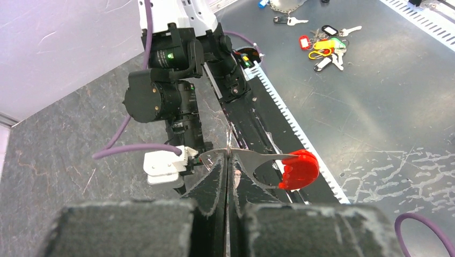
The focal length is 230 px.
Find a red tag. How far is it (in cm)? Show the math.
Pixel: (300, 174)
Edges: (284, 169), (318, 169)
Size in the image = 318 − 284 = 34 px
Physical size ≈ 2.6 cm
Distance = focal length × physical size ÷ size in the image = 230 × 2.6 ÷ 34 = 17.6 cm
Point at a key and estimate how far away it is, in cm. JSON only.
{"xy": [345, 31], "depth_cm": 55.5}
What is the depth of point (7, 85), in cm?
74.1
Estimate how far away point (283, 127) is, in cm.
49.2
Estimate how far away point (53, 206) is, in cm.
58.9
